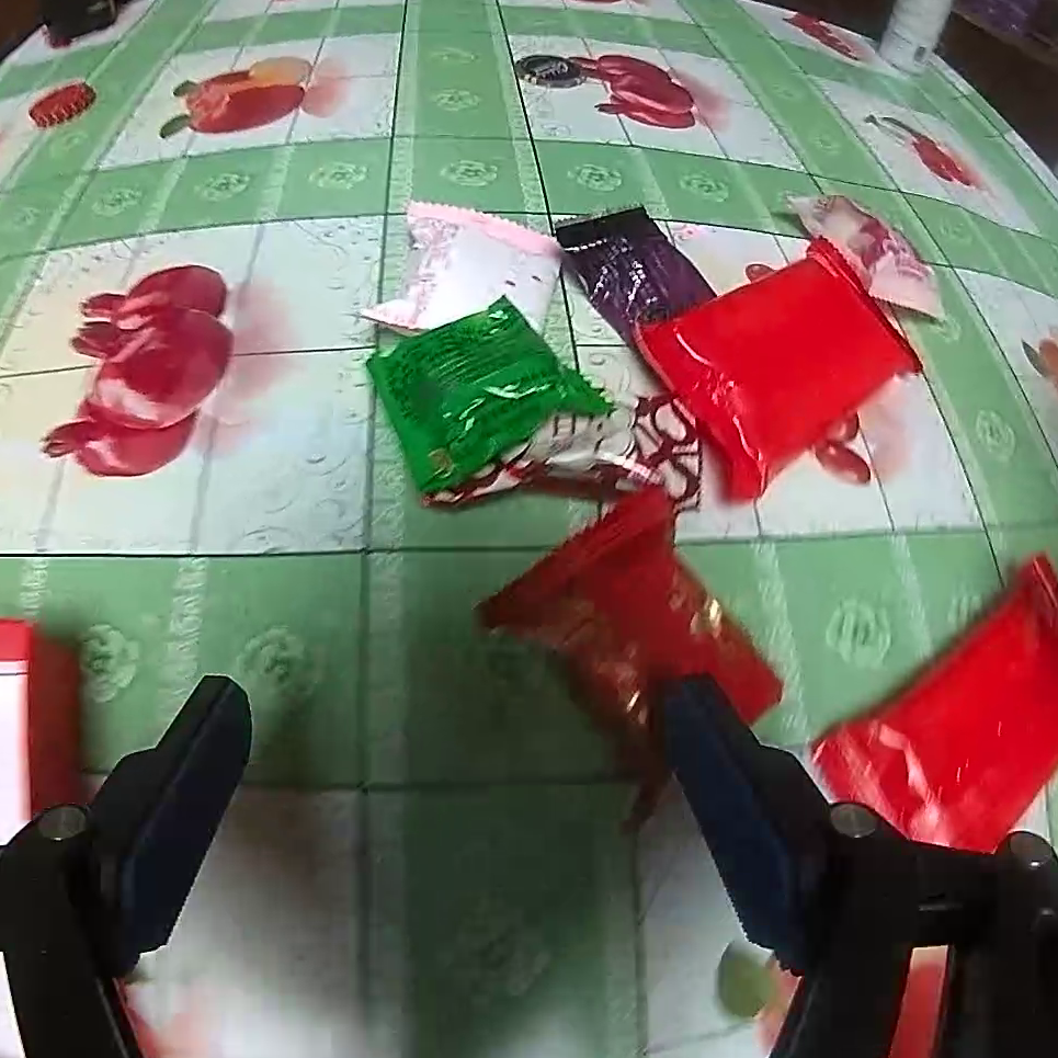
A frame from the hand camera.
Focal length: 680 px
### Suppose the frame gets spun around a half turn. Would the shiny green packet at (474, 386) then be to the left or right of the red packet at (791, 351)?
Right

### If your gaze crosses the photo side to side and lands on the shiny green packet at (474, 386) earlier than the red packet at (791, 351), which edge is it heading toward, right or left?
Right

